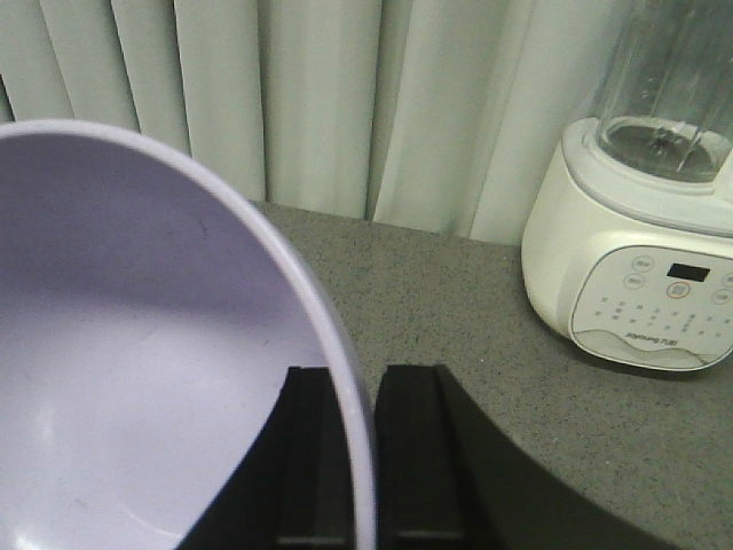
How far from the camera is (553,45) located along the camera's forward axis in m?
0.570

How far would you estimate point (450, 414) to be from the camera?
0.093 m

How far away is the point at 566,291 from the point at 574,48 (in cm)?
24.4

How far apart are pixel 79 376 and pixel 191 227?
6.3cm

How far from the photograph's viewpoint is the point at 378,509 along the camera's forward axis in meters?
0.078

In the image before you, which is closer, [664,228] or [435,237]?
[664,228]

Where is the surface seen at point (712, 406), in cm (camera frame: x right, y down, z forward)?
(32.5, 13.9, 53.6)

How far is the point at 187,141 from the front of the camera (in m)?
0.712

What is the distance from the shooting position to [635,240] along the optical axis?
0.471 metres

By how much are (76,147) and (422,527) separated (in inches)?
3.74

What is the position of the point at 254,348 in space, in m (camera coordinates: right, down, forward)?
(-0.029, 0.024, 0.148)

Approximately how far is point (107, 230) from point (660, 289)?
18.57 inches

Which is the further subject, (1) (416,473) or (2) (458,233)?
(2) (458,233)

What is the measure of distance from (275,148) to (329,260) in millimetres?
165

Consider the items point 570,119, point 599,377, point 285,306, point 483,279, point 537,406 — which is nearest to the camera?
point 285,306

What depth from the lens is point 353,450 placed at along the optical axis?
8.4 cm

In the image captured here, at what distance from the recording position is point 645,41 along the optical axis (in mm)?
548

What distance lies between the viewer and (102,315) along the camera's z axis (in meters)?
0.158

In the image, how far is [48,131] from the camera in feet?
0.356

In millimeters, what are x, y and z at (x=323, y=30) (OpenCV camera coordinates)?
(-45, -240, 601)

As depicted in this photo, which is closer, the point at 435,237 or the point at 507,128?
the point at 507,128

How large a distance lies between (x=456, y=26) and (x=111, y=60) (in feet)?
1.284

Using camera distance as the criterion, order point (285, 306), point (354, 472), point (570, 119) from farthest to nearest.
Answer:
point (570, 119)
point (285, 306)
point (354, 472)
